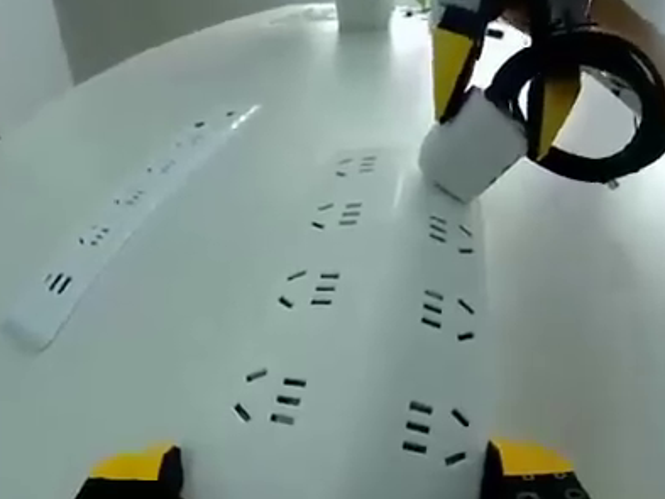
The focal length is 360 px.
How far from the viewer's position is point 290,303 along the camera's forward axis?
0.431 feet

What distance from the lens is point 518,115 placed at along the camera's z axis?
147 mm

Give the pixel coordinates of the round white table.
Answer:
[643, 367]

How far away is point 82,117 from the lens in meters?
0.408

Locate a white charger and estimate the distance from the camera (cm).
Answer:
(467, 151), 15.6 cm

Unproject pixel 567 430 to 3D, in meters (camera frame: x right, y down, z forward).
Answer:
(0.099, 0.072, 0.111)

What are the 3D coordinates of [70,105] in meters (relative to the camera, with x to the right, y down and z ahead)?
(-0.463, -0.273, 0.478)

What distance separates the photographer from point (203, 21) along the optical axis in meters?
1.948

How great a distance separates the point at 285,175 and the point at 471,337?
168mm

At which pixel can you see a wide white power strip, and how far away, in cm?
[364, 305], 12.4 cm

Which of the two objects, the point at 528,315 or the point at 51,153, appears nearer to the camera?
the point at 528,315

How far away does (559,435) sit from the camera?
110mm

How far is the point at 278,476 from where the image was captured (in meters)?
0.083

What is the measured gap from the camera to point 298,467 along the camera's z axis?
3.32 inches

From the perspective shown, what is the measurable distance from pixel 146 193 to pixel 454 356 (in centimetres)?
22.9

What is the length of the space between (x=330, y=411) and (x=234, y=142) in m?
0.244

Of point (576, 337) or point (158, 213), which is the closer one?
point (576, 337)

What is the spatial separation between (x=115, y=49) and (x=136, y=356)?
2994 mm

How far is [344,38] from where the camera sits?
0.626 meters

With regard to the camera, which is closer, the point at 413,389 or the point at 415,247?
the point at 413,389
